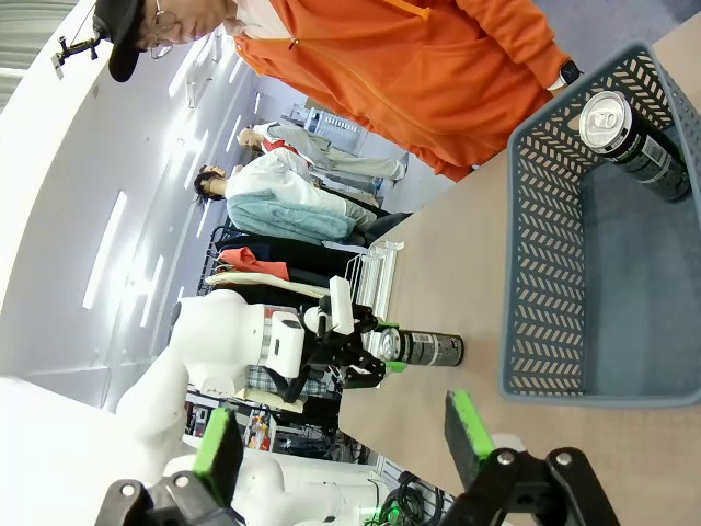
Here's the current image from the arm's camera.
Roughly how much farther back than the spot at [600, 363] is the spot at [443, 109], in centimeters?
19.0
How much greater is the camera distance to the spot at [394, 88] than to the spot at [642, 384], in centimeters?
26.6
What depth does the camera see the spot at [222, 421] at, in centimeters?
12.1
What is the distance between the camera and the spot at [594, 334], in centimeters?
45.6
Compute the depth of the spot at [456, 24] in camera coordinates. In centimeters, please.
53.9
